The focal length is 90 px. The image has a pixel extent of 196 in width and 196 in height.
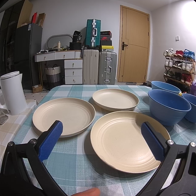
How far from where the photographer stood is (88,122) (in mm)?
295

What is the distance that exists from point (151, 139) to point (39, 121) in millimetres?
318

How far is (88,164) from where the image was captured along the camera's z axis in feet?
0.54

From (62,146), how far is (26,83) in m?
2.52

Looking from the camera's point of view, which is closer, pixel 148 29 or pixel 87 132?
pixel 87 132

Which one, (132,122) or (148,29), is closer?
(132,122)

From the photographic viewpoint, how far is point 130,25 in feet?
6.66

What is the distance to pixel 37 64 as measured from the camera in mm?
1948

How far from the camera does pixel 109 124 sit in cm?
28.0

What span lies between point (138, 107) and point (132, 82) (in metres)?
2.71

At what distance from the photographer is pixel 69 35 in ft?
6.38

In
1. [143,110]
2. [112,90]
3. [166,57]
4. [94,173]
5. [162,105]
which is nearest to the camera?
[94,173]

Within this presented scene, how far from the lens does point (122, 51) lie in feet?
7.91

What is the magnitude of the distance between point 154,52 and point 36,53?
11.156 feet

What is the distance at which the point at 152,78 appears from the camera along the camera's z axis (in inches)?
105.04

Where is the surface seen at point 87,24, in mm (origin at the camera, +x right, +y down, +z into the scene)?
(-259, -1631, 1576)

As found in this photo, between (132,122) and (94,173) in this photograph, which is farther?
(132,122)

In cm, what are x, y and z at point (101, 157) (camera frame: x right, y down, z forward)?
(0.7, 12.6, 16.8)

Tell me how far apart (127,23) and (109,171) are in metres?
3.12

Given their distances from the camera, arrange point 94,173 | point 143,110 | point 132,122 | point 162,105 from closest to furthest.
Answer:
1. point 94,173
2. point 162,105
3. point 132,122
4. point 143,110

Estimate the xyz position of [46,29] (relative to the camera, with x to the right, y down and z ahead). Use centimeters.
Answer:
(-152.8, -196.4, 184.6)

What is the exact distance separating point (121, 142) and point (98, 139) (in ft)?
0.20

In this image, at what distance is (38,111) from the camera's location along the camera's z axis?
0.29 m
